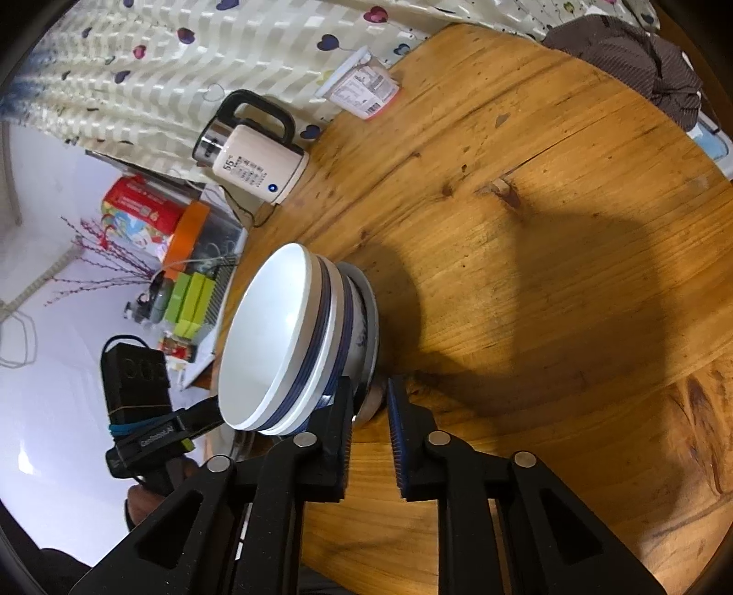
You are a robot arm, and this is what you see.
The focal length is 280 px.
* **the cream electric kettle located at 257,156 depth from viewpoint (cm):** 47.4
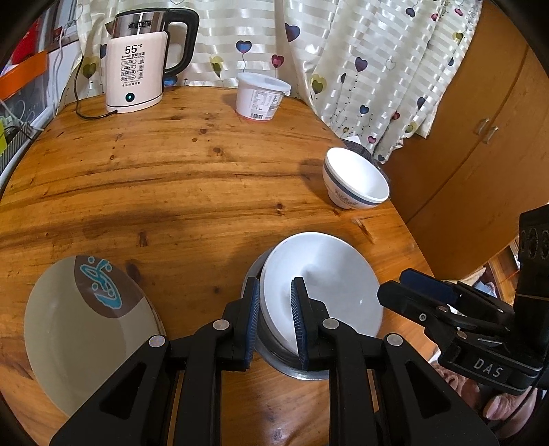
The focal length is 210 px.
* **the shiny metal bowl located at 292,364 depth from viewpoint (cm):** 12.9
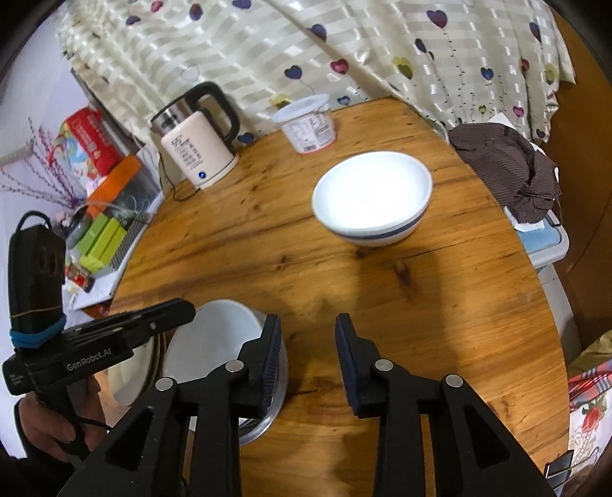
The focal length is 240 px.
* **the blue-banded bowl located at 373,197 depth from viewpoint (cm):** 23.1
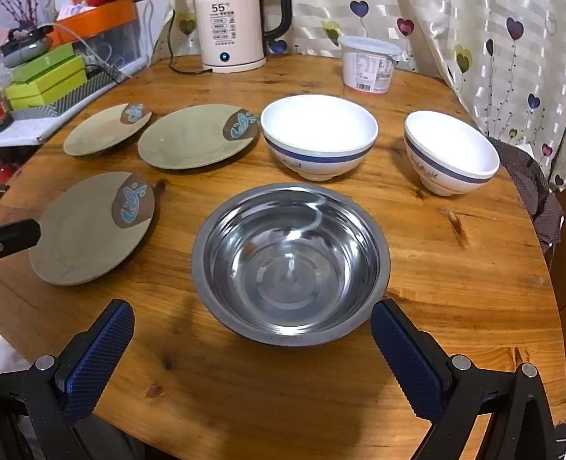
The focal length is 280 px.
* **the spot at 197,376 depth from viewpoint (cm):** 16.1
